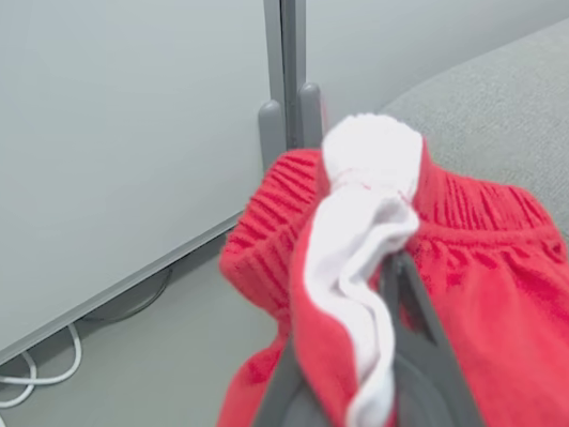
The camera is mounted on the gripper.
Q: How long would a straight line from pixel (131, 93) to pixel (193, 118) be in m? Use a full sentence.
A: The estimated distance from pixel (193, 118) to pixel (131, 93) is 0.089 m.
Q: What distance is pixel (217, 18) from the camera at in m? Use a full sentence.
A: From the lens, pixel (217, 18) is about 0.634 m away.
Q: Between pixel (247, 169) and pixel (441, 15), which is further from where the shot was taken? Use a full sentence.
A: Out of pixel (441, 15) and pixel (247, 169), the one further from the camera is pixel (441, 15).
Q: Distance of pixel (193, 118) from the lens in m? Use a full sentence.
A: The camera sees pixel (193, 118) at a depth of 0.678 m.
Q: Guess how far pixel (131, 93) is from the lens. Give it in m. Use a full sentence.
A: The camera depth at pixel (131, 93) is 0.608 m.
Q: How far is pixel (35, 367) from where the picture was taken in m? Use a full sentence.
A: In this image, the depth of pixel (35, 367) is roughly 0.724 m.
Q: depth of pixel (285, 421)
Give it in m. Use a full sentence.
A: Pixel (285, 421) lies at roughly 0.067 m from the camera.
